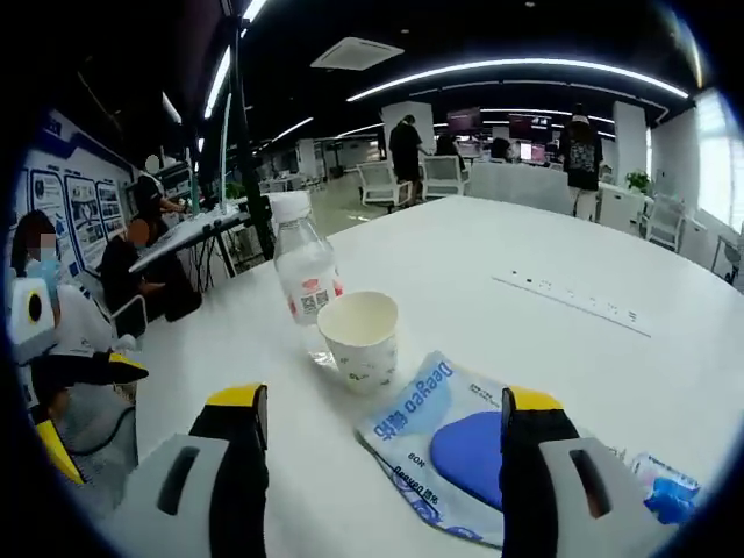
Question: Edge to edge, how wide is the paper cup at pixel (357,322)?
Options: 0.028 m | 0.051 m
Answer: 0.051 m

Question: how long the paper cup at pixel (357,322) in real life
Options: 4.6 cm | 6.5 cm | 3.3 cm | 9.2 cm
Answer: 9.2 cm

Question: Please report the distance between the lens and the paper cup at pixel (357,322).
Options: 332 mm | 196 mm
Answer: 196 mm

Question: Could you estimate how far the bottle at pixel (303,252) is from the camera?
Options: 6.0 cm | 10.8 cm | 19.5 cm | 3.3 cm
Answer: 19.5 cm

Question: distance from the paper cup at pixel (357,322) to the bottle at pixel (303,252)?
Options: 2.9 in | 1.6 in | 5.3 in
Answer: 2.9 in

